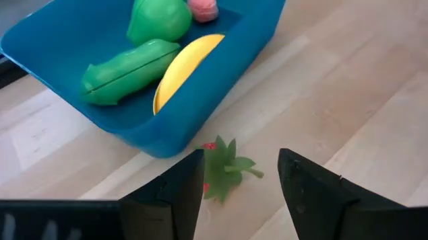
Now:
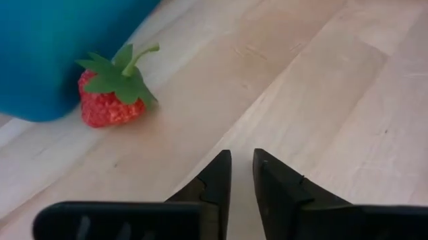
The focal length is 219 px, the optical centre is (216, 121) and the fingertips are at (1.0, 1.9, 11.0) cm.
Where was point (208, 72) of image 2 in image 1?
[289, 130]
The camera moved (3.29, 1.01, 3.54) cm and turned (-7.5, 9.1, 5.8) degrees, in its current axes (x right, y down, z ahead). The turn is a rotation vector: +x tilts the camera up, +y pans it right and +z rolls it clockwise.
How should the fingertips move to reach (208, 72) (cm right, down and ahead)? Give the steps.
Same point in image 1: (289, 130)
Lens distortion: small
With the camera's turn undone = (289, 130) rotated by (7.5, -9.1, -5.8) degrees = (251, 96)
Disparity in x = 251 - 208 = 43 px
Pixels from centre = 251 - 216 = 35 px
Depth = (focal length * move right - pixels from centre * move ahead) / disparity = (219 * 3.29 - 35 * 3.54) / 43 = (720.51 - 123.9) / 43 = 596.61 / 43 = 13.9 cm
Right of the camera = (x - centre x) * depth / focal length = (208 - 216) * 13.9 / 219 = -0.5 cm
Down from the camera = (y - centre y) * depth / focal length = (72 - 121) * 13.9 / 219 = -3.1 cm
Offset = (right, down, depth) - fingertips = (-0.5, -3.1, 13.9) - (1.0, 1.9, 11.0) = (-1.5, -5.0, 2.9) cm
Between the fingers? no
